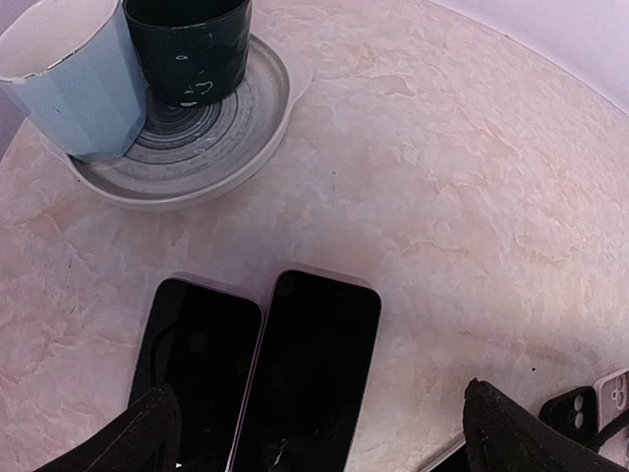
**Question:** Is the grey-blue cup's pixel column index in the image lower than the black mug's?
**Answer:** yes

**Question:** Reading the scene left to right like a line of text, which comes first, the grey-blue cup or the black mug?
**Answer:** the grey-blue cup

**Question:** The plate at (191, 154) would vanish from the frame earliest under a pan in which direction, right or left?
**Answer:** right

